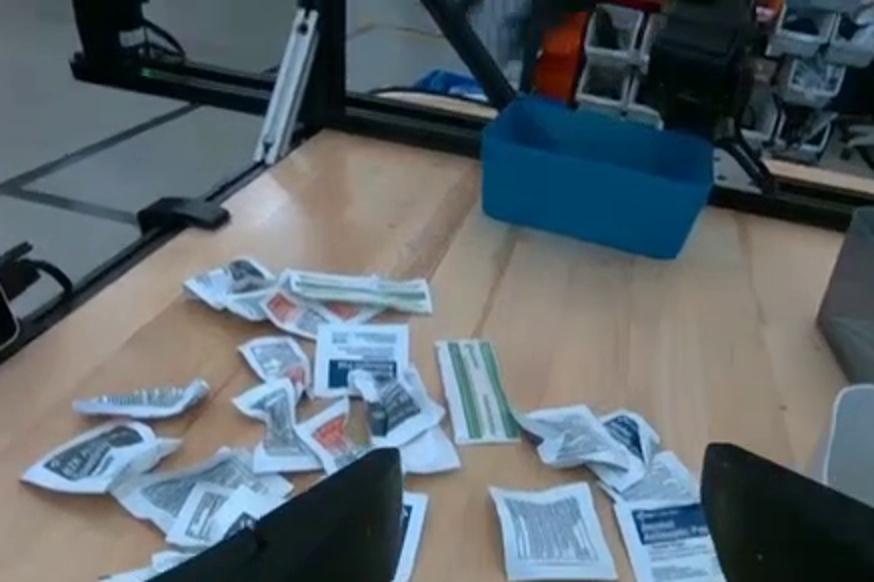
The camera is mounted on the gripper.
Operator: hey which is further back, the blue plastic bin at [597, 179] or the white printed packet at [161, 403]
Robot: The blue plastic bin
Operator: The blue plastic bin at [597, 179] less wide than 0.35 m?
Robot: Yes
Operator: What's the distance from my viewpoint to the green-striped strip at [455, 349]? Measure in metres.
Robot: 0.388 m
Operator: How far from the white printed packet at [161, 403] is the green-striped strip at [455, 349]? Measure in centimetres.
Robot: 16.0 cm
